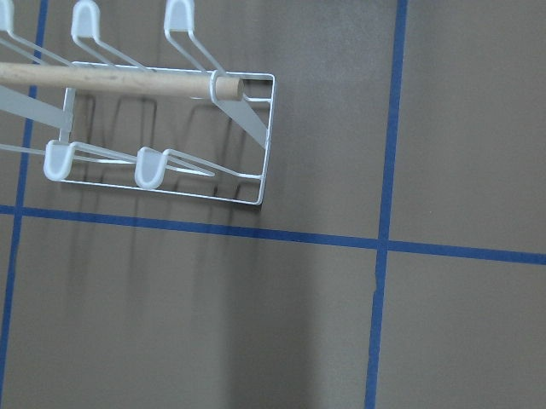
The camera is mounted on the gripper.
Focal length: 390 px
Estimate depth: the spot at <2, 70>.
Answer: 255 mm.
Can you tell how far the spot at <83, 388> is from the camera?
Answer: 420 mm.
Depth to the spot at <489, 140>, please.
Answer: 371 mm.
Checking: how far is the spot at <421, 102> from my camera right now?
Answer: 382 mm.
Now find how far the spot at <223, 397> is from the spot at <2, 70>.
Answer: 340 mm.
